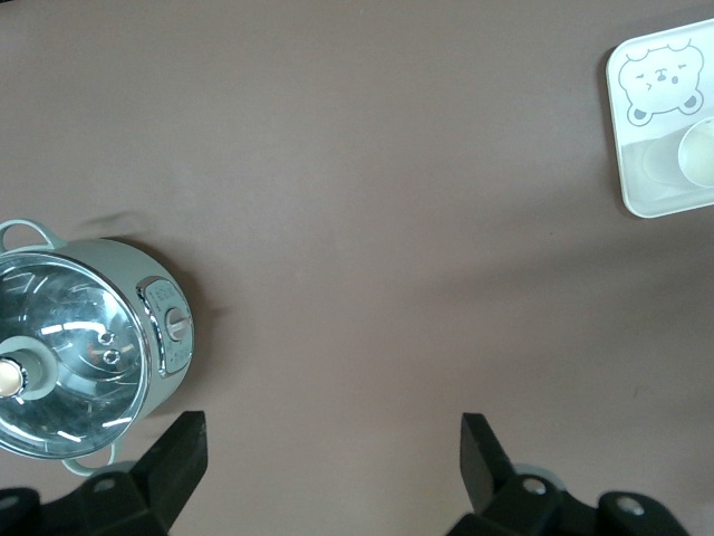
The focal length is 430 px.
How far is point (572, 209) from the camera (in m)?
0.565
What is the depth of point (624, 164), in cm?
55.1
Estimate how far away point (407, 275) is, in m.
0.586
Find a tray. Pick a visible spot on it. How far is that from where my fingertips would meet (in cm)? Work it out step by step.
Where the fingertips would meet: pixel (333, 436), depth ≈ 16.4 cm
Tray: pixel (647, 195), depth ≈ 55.5 cm
Ahead = object depth − fingertip depth = 55.5 − 16.4 = 39.1 cm
Right of the fingertips ≈ 38.2 cm
Down from the fingertips ≈ -16.2 cm
Total distance = √(ahead² + right² + down²) = √(39.1² + 38.2² + (-16.2)²) = 57.0 cm
